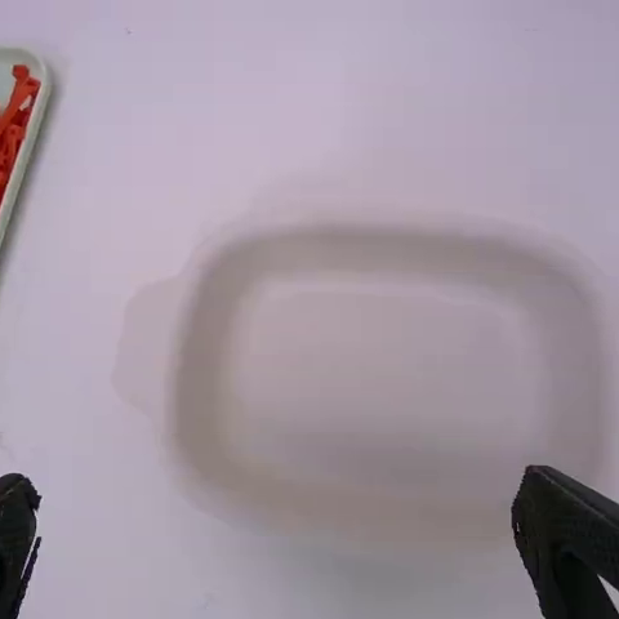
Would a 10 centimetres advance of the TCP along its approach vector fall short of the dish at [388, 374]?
yes
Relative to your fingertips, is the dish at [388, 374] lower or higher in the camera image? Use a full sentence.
In the camera image, the dish at [388, 374] appears higher than the fingertips.
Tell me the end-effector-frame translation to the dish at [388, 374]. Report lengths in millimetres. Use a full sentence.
Using the gripper's own axes, the move from the fingertips to the dish at [388, 374] is 55 millimetres right, 63 millimetres down and 142 millimetres forward.
